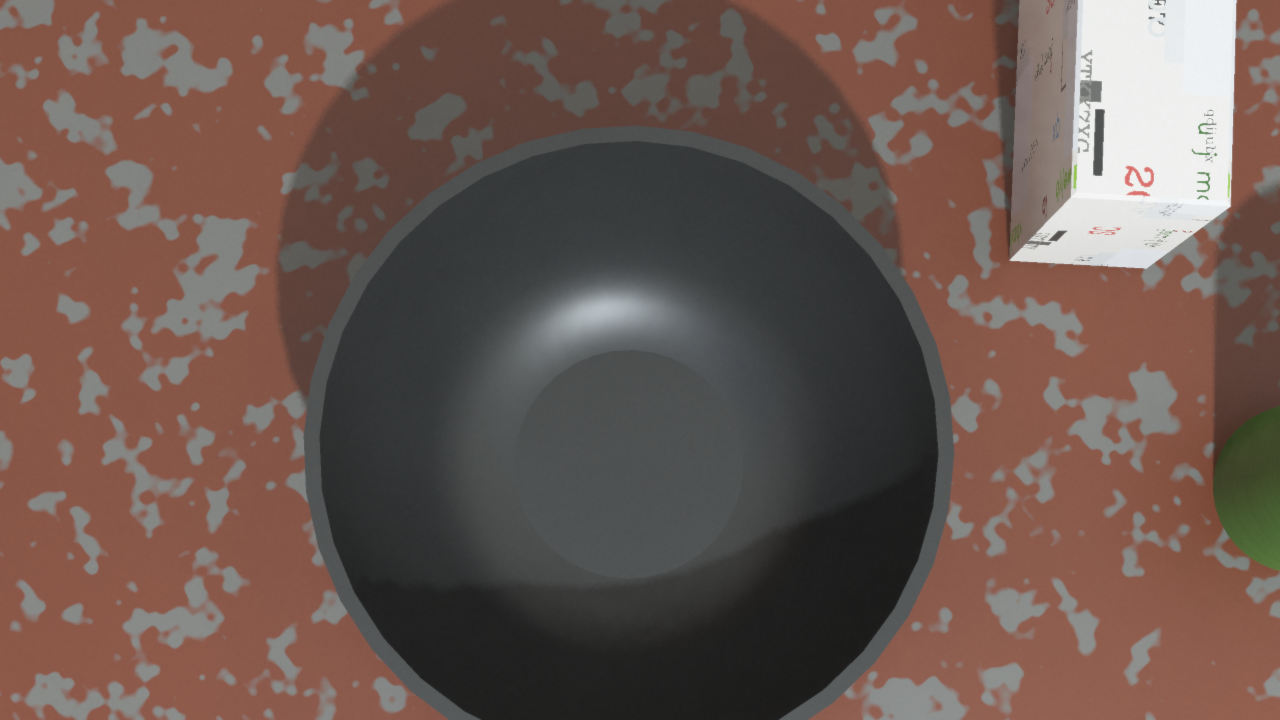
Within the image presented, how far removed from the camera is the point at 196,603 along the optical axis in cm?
50.8

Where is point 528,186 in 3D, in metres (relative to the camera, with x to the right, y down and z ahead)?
(-0.022, -0.034, 0.481)

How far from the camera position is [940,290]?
0.516 metres

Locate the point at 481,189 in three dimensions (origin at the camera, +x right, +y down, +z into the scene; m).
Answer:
(-0.031, -0.033, 0.472)

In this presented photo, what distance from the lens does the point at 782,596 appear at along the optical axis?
49.6cm

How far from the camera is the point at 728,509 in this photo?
1.662 ft

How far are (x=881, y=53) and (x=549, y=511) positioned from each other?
121mm

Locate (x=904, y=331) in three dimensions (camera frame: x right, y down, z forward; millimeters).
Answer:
(51, -5, 469)

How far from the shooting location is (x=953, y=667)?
0.507 metres

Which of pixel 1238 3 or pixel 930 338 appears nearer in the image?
pixel 930 338

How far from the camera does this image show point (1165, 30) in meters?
0.447

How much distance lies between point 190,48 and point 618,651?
0.158 metres

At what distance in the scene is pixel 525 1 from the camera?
1.717ft

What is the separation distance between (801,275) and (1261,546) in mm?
108

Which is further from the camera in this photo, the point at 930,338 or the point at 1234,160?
the point at 1234,160

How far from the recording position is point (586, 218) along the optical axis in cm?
49.5

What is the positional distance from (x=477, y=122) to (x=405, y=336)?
5.7 centimetres

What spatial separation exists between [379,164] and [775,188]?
0.310 feet

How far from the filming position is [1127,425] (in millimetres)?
513

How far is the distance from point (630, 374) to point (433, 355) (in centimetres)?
4.2
